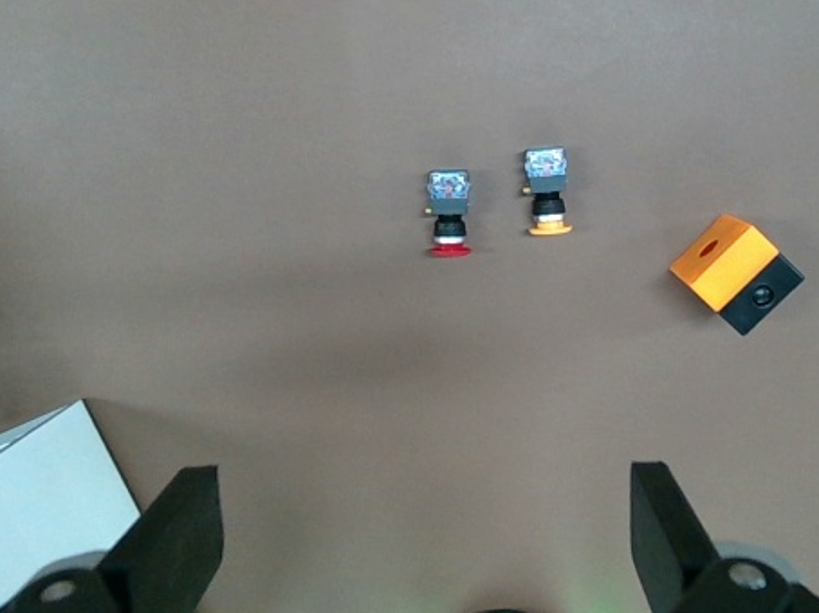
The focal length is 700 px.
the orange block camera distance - 22.6 inches
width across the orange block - 2.8 inches
